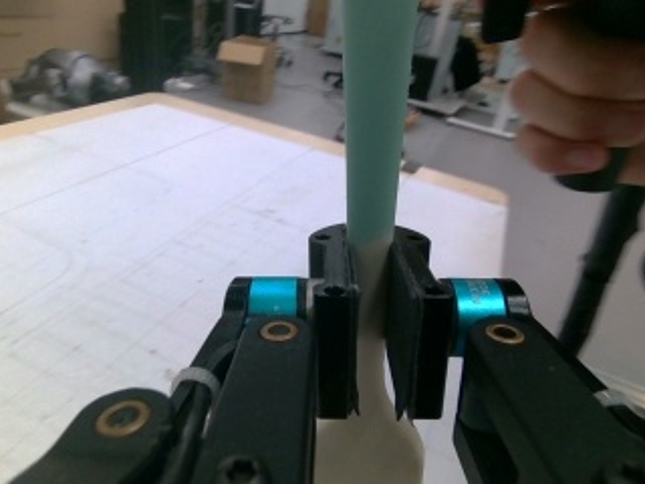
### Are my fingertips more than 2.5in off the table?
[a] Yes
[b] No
[a]

